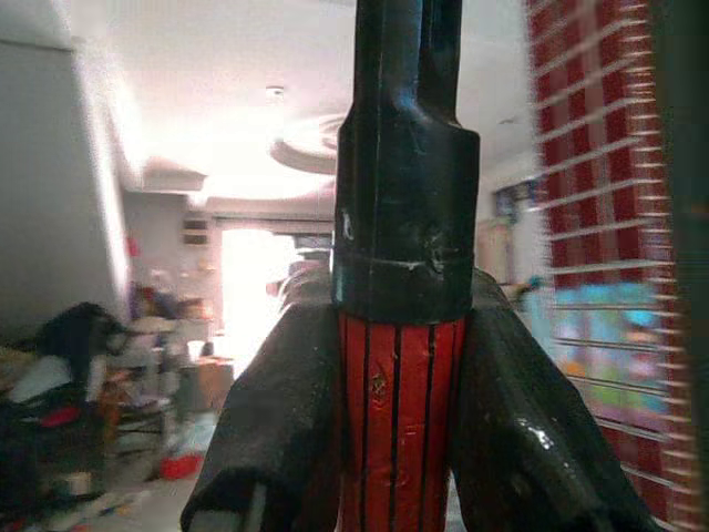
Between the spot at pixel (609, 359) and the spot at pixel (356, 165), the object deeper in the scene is the spot at pixel (609, 359).
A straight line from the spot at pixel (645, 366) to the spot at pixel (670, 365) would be 2.5 centimetres long.
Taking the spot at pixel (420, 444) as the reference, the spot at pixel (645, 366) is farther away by 44.8 centimetres.
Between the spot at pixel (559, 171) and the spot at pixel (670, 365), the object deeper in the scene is the spot at pixel (559, 171).
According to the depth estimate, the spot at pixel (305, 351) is 6.5 centimetres from the camera.
